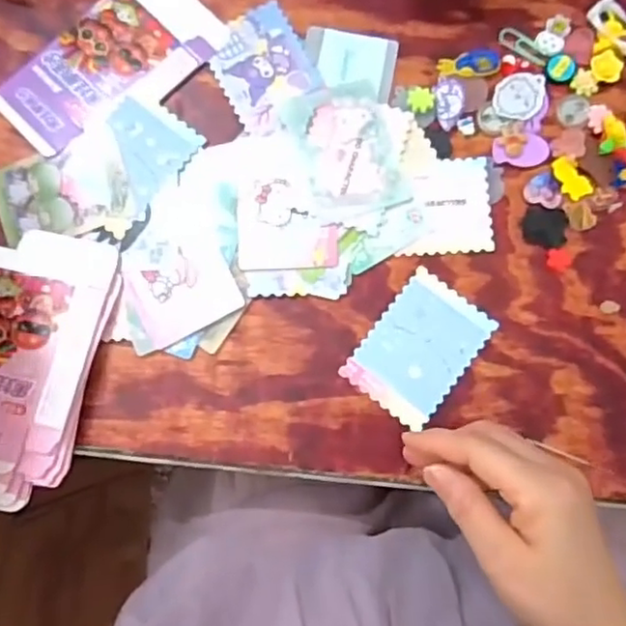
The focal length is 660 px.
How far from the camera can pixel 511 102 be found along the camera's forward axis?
1.427ft

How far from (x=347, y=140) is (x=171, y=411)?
0.208m

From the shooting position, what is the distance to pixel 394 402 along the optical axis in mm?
412

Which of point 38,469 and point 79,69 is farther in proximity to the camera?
point 79,69

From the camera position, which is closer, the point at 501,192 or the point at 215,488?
the point at 501,192

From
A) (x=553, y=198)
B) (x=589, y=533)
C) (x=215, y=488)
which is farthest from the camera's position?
(x=215, y=488)

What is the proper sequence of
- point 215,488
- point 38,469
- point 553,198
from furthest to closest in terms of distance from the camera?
1. point 215,488
2. point 553,198
3. point 38,469

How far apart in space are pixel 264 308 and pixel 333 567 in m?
0.169

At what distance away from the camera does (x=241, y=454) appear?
40.8 centimetres

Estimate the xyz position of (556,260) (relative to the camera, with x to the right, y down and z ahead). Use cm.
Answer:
(15.6, -3.4, 41.8)

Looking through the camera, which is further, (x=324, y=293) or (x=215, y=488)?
(x=215, y=488)

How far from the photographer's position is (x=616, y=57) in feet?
1.429

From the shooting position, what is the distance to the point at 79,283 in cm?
41.2

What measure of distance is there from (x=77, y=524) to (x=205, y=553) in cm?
33.0

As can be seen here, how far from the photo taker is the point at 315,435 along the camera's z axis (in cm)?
41.1

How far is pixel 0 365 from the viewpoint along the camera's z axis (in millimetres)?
397

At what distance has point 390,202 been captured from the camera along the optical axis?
0.426m

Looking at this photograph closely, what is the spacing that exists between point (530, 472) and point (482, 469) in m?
0.024

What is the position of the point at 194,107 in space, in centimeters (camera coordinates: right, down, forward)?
(-8.0, -13.8, 44.1)

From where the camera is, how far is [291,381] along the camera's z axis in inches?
16.31

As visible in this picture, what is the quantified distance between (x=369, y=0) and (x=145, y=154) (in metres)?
0.188

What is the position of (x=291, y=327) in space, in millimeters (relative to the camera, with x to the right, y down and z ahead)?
(-14, 10, 419)

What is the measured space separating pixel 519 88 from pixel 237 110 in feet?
0.618
